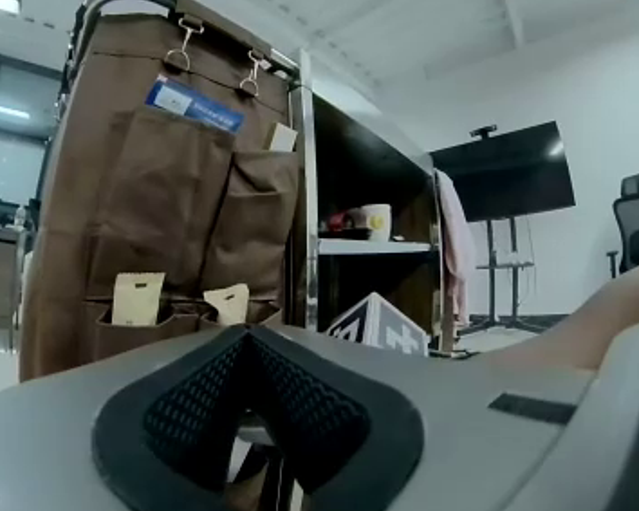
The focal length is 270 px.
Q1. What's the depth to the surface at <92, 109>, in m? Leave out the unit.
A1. 0.180

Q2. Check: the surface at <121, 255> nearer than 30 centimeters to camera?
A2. Yes.

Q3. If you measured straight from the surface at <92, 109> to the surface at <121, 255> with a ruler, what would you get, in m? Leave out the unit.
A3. 0.154

